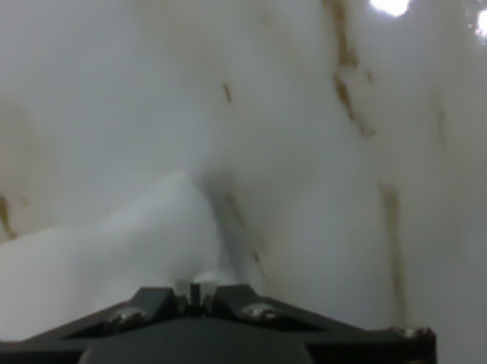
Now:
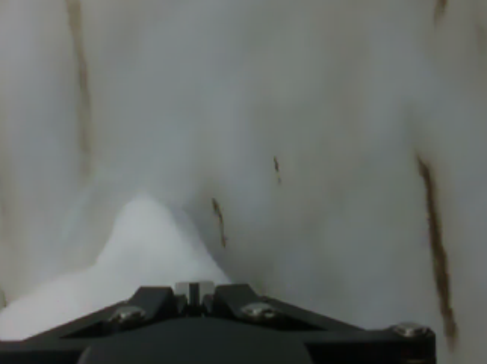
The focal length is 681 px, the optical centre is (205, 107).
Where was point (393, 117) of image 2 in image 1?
out of view
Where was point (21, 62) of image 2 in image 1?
[327, 259]
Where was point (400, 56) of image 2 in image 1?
out of view
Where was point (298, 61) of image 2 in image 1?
out of view
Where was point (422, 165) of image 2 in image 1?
out of view
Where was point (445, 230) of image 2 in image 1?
out of view
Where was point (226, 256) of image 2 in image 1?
out of view
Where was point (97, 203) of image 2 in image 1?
out of view
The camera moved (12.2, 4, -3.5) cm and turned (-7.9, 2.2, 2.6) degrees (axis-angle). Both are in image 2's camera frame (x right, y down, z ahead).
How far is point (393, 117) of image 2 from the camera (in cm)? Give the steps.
Same point in image 1: out of view, so can't triangulate
Depth ≈ 31.3 cm
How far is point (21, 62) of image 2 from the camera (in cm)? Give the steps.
Same point in image 1: (327, 259)
Lens distortion: small
Corrected for the turn = (327, 259) rotated by (7.9, -2.2, -2.6) degrees = (302, 157)
Parallax in x = 302 − 21 = 281 px
Pixels from centre = 302 − 205 = 97 px
Depth = (focal length × move right − pixels from centre × move ahead) / parallax = (681 × 12.2 − 97 × (-3.5)) / 281 = (8308.2 − (-339.5)) / 281 = 8647.7 / 281 = 30.8 cm
